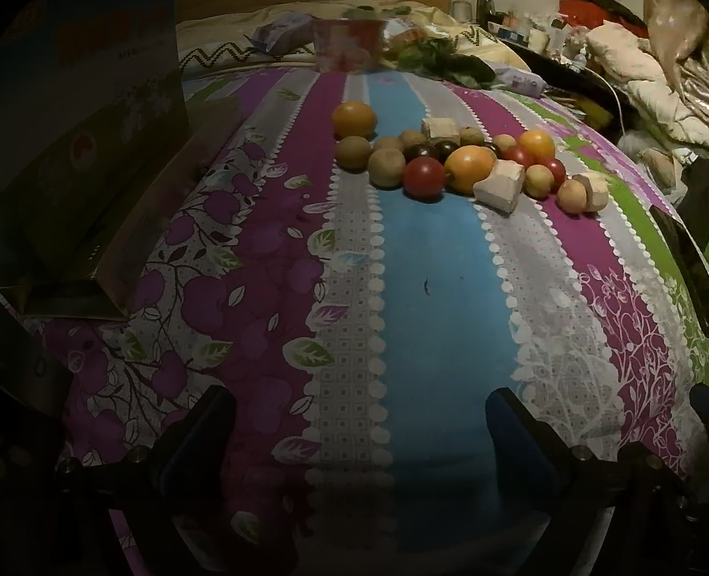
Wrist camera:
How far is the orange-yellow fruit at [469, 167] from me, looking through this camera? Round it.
17 centimeters.
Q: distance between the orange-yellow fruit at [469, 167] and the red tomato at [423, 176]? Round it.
4 centimeters.
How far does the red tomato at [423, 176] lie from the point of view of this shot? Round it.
16 centimeters.
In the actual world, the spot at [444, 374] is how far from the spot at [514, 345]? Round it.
4 centimeters.
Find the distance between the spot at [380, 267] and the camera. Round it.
14 centimeters.
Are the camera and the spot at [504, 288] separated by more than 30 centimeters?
No.
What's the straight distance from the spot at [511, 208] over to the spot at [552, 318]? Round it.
7 centimeters.
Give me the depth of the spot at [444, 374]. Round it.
11 centimeters.
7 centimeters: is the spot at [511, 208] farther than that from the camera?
Yes.
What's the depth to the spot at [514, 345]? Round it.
11 centimeters.
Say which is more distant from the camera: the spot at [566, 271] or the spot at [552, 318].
The spot at [566, 271].
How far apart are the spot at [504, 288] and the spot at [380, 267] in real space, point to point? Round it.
6 centimeters.
